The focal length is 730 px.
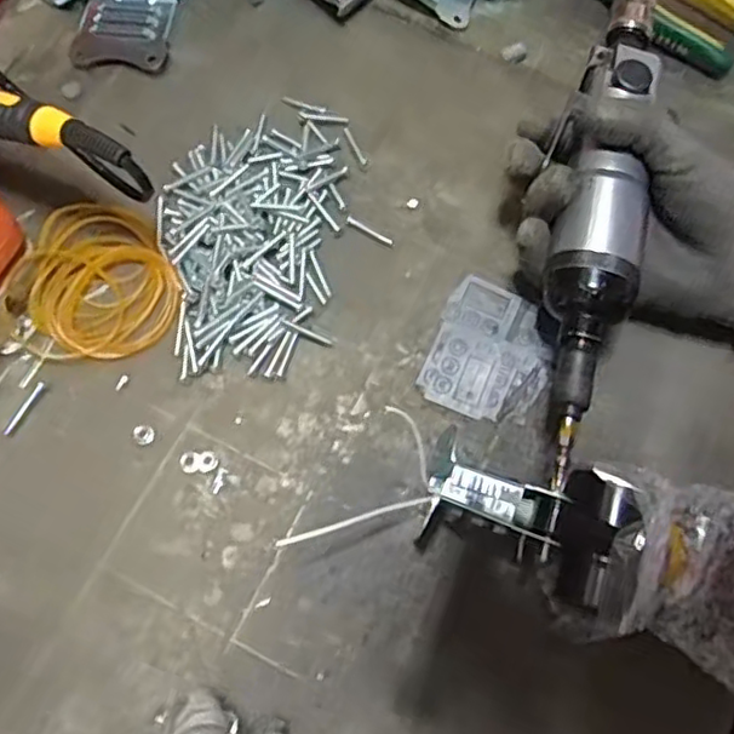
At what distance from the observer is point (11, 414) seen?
0.356 metres

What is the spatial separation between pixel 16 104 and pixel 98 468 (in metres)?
0.162

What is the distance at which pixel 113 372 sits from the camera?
36.2 cm

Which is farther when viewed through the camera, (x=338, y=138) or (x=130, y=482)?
(x=338, y=138)

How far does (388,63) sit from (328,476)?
0.789ft

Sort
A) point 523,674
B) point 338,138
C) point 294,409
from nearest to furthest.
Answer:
1. point 523,674
2. point 294,409
3. point 338,138

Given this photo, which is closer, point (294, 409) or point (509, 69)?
point (294, 409)

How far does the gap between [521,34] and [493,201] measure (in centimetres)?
11.9

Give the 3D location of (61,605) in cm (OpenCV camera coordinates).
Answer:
(-12.7, 9.7, 33.4)

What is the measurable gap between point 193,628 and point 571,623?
15.6 cm

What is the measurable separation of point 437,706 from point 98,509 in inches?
6.61

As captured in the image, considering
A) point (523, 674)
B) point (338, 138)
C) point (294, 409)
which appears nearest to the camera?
point (523, 674)

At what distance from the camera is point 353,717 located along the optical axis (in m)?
0.320

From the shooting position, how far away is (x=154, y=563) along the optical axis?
1.111ft

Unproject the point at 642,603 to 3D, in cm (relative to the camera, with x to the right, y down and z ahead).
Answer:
(10.8, 9.1, 29.6)

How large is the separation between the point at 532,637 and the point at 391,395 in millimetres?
121

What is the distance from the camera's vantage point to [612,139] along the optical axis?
311 millimetres

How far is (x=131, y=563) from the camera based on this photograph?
0.339 m

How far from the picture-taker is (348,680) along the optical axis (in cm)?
32.5

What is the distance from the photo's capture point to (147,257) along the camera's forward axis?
374mm

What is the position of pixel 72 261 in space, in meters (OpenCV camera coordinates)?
(-0.144, -0.054, 0.365)

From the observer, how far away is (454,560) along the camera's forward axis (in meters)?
0.337
